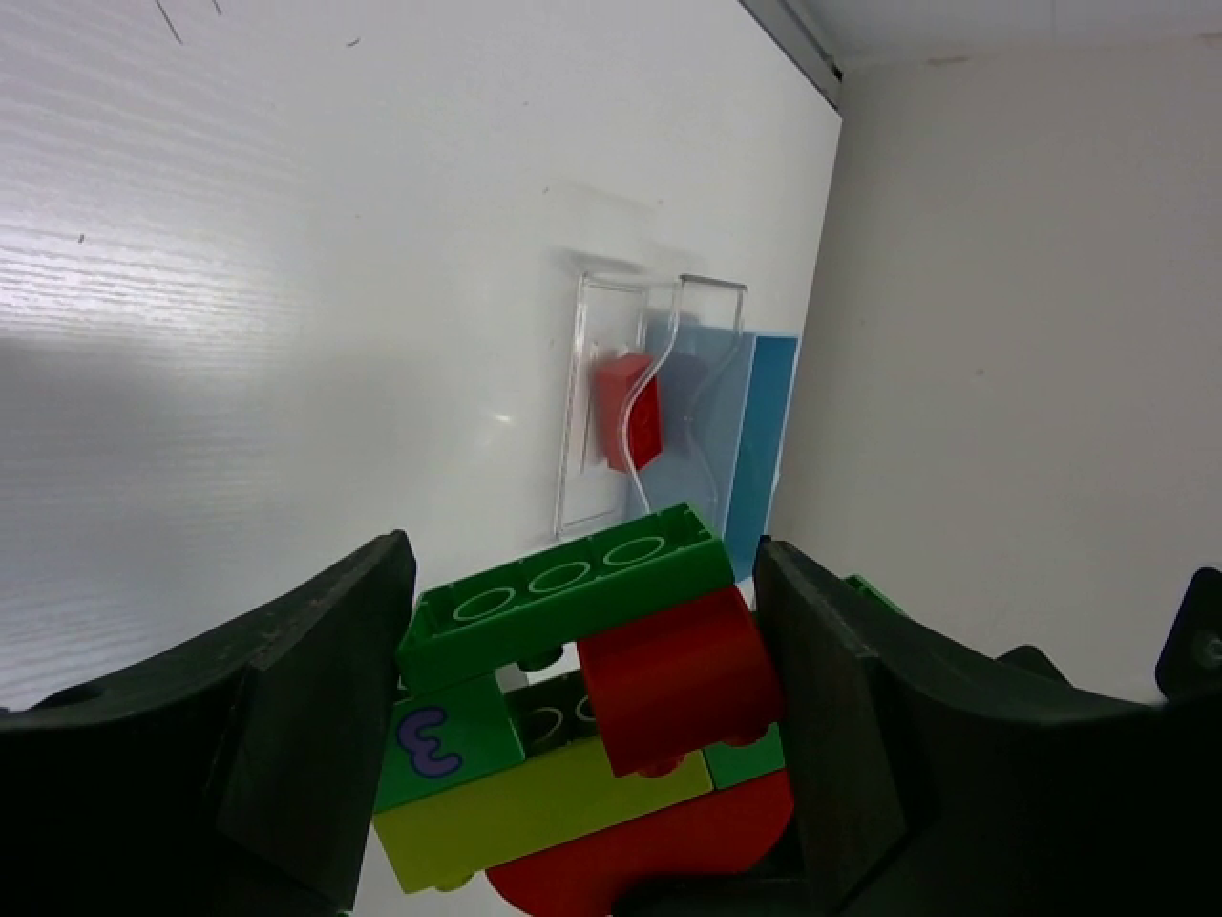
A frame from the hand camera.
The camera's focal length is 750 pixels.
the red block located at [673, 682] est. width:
3.0 cm
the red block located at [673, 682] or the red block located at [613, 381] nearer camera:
The red block located at [673, 682]
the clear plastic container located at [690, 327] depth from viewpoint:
45.7 cm
